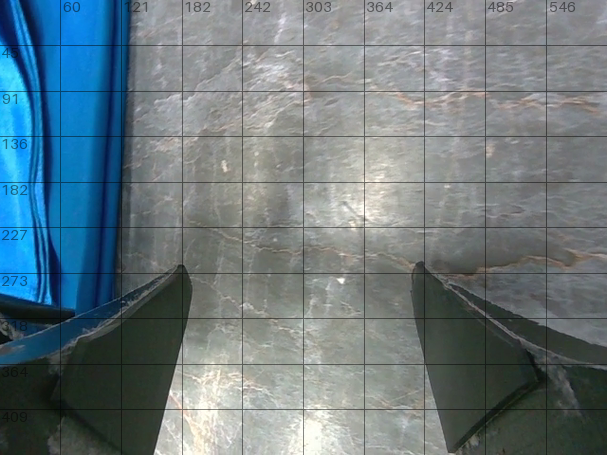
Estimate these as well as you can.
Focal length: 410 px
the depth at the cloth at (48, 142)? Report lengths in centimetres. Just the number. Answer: 26.5
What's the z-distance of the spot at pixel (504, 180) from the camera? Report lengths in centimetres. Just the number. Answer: 13.7
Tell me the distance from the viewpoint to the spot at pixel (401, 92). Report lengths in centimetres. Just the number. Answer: 15.2
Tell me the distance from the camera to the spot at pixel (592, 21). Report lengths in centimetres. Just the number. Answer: 12.0
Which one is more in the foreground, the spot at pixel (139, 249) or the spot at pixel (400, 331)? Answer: spot at pixel (400, 331)
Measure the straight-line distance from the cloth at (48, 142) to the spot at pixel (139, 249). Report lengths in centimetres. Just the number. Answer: 10.0
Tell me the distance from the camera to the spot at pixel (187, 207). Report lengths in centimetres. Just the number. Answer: 21.6
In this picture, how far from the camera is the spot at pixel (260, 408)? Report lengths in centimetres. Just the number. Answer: 20.4
